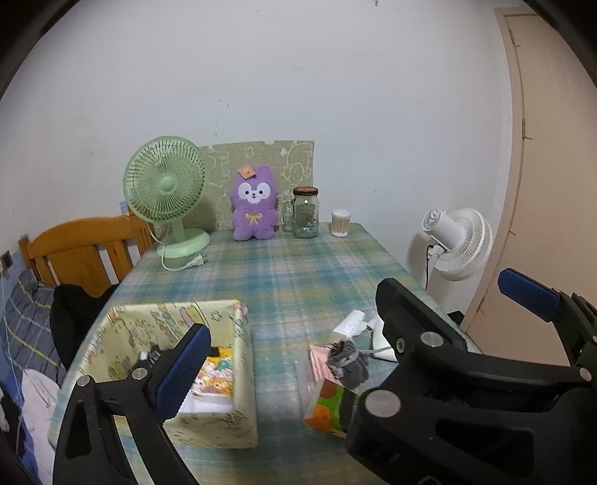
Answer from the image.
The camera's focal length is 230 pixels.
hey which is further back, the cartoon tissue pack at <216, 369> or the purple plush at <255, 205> purple plush
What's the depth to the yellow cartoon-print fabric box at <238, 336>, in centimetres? 22.1
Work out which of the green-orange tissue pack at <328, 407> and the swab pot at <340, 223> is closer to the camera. green-orange tissue pack
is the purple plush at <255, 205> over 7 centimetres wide Yes
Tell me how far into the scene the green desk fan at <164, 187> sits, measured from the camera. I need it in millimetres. 434
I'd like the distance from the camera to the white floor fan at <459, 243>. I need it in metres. 0.677
